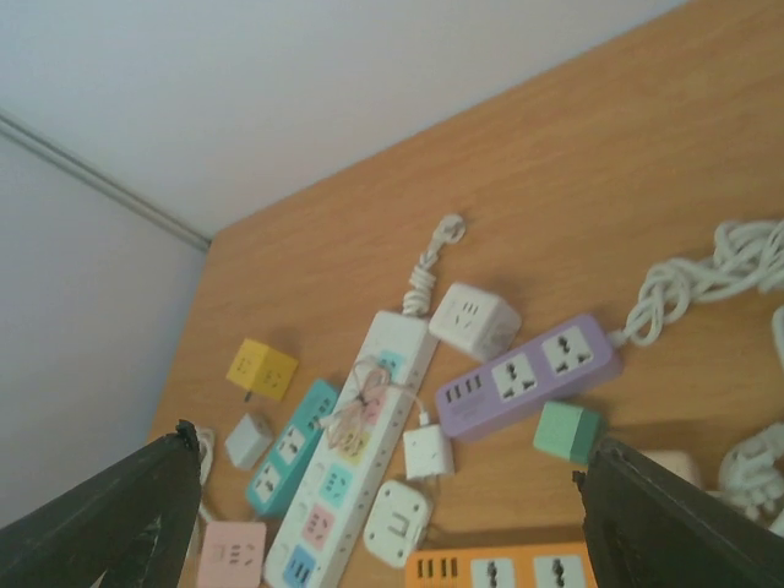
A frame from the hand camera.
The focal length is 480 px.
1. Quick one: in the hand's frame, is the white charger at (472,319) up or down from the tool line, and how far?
Down 13.7 centimeters.
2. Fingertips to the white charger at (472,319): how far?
Approximately 34.0 centimeters.
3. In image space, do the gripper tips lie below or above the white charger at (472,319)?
Below.
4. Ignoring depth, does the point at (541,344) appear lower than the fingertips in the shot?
No.
